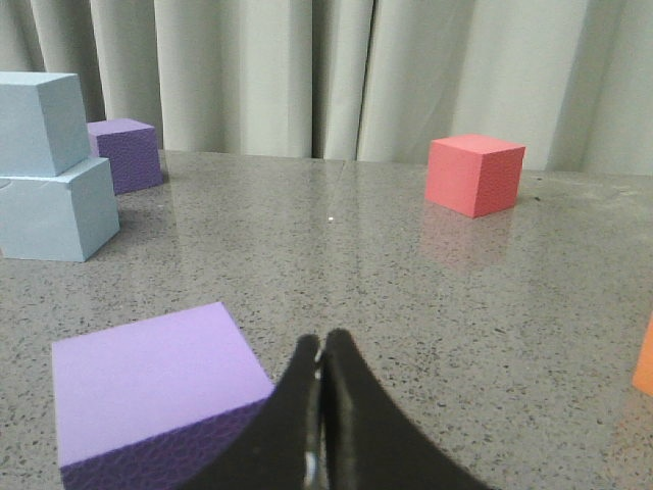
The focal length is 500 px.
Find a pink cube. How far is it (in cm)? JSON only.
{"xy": [474, 168], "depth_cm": 44.5}
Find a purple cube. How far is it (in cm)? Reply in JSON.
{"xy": [155, 393], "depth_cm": 15.5}
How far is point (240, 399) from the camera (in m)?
0.153
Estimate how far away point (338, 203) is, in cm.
48.6
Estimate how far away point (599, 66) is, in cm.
58.2
